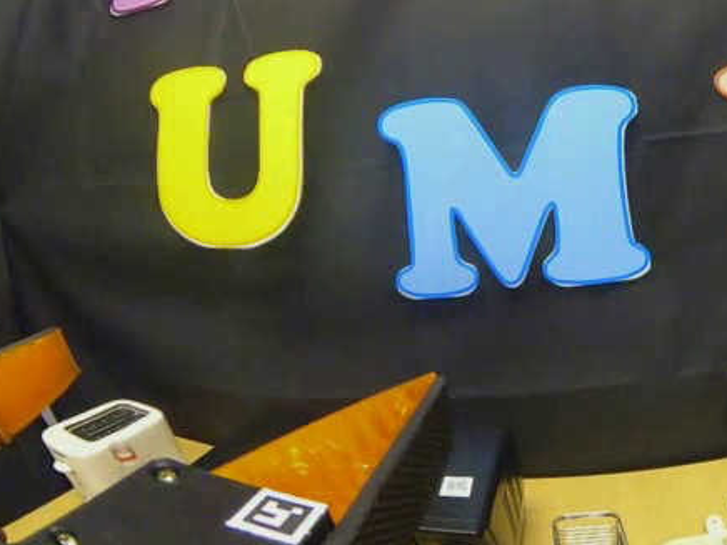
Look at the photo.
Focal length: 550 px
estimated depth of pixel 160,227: 861 mm
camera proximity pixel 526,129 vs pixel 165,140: pixel 526,129
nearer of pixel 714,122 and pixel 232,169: pixel 714,122
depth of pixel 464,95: 684 mm
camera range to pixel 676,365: 644 mm
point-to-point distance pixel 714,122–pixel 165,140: 842 mm
